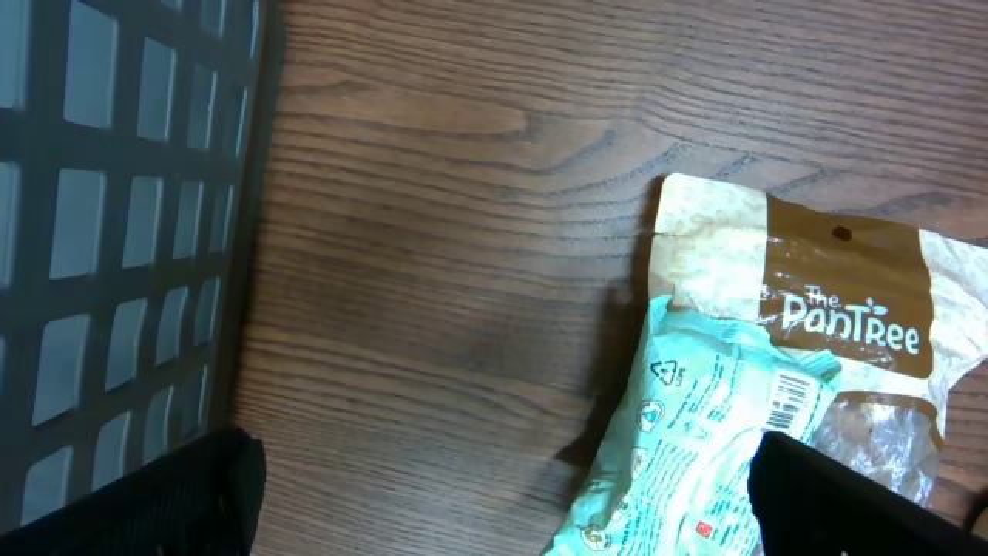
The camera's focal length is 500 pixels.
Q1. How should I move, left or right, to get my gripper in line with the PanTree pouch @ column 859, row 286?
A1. Right.

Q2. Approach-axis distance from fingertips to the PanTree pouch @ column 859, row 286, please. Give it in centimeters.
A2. About 10.4 centimeters.

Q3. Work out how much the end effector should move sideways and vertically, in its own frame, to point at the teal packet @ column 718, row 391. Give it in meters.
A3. Right by 0.081 meters, down by 0.044 meters.

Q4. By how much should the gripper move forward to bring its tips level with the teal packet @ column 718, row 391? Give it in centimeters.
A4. About 7.4 centimeters.

